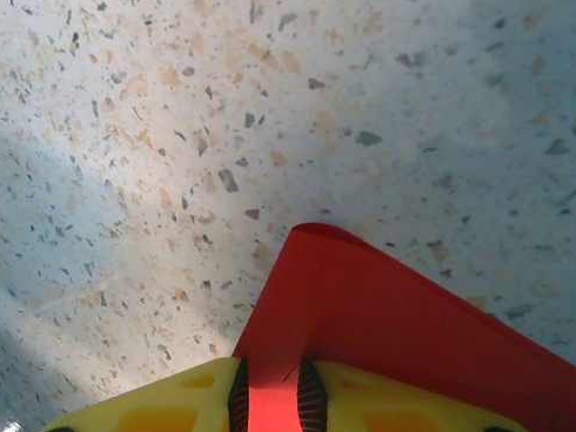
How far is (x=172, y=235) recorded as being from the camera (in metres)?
0.10

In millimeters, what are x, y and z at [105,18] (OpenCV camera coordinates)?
(-36, -38, 87)

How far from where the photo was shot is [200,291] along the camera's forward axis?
10.0 cm

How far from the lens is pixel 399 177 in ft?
0.23

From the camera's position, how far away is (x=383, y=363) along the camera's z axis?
0.08 m

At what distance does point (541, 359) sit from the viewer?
69 millimetres

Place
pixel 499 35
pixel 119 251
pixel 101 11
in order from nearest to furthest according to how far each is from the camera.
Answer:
pixel 499 35 < pixel 101 11 < pixel 119 251

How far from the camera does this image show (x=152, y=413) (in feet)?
0.23

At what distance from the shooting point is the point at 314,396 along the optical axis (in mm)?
80

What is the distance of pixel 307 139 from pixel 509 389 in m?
0.05

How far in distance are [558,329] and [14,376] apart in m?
0.17

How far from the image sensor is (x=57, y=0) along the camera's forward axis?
0.300 feet

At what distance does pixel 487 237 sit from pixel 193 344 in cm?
7.0

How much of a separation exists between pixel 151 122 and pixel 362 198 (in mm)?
45

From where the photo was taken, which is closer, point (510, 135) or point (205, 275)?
point (510, 135)

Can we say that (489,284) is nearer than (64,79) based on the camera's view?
Yes

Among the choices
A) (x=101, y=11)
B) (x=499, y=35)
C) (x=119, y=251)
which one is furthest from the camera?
(x=119, y=251)

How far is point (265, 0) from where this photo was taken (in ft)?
0.23

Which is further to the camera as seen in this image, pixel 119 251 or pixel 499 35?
pixel 119 251

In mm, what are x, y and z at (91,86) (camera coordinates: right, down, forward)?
(-42, -27, 95)

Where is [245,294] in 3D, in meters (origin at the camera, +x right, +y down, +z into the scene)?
(-0.009, 0.016, 0.094)

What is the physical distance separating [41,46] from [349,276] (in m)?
0.08

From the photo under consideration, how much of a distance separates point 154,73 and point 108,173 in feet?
0.09
